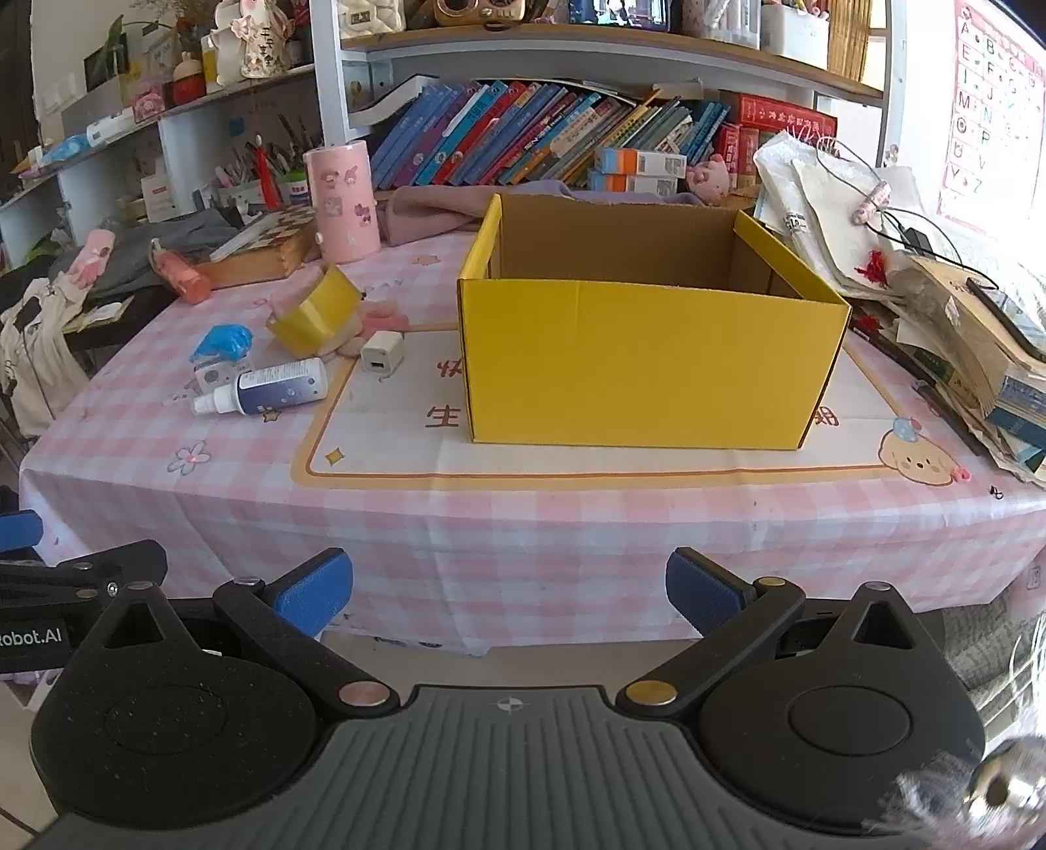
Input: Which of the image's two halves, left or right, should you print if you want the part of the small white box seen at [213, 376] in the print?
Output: Left.
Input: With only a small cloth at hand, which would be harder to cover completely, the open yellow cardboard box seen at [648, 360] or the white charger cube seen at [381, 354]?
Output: The open yellow cardboard box.
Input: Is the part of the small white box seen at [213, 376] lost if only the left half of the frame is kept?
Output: No.
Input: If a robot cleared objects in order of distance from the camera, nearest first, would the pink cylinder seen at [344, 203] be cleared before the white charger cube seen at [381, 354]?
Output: No.
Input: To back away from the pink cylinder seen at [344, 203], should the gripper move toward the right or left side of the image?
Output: Right.
